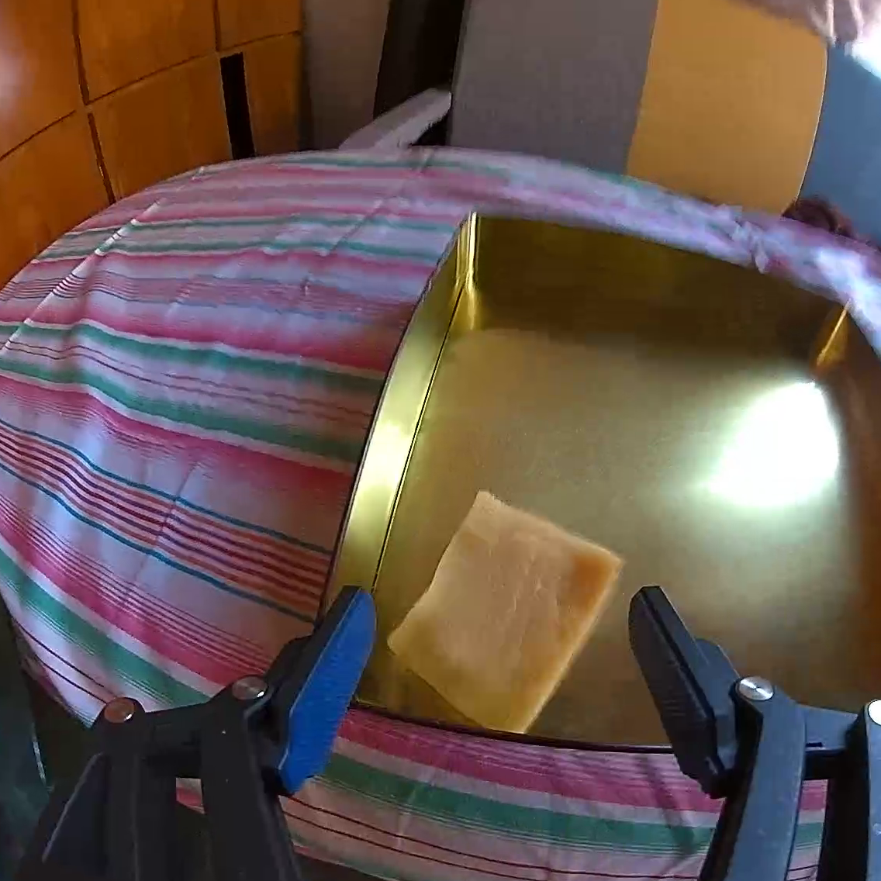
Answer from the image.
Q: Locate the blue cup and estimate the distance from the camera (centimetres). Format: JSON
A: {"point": null, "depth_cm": null}
Q: The striped tablecloth at (163, 389) is how far from the camera, in centimetres? Round it. Format: JSON
A: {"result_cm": 24}
